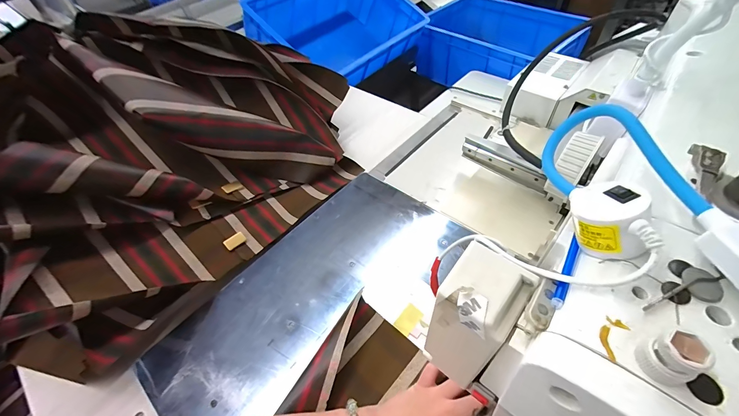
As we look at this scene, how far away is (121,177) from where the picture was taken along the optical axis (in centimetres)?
46.5

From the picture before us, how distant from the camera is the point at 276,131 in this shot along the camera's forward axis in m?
0.568

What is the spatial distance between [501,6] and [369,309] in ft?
4.474

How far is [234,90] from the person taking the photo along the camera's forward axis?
2.042 feet

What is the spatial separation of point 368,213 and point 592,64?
598 mm

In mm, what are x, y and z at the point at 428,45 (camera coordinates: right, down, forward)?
(216, -596, 1178)

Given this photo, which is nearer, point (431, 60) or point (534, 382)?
point (534, 382)

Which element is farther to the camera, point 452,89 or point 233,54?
point 452,89

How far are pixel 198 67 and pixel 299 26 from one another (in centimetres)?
73.1

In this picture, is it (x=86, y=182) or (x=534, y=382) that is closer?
(x=534, y=382)

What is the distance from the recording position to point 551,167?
23.5 centimetres

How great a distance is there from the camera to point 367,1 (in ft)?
4.015

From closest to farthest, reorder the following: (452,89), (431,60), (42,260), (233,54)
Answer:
(42,260) → (233,54) → (452,89) → (431,60)

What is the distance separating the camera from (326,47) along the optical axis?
4.068ft

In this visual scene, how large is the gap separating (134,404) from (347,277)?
1.000ft

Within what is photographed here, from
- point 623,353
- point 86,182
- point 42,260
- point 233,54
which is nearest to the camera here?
point 623,353

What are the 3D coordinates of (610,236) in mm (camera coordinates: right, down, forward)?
(130, 15, 172)

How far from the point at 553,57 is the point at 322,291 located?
0.735m

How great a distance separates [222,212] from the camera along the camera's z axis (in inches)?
20.60

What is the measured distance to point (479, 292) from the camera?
179 millimetres

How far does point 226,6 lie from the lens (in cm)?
154.4

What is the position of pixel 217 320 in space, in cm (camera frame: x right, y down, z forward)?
(-21.1, 15.6, 44.6)

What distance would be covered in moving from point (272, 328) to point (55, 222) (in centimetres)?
30.5
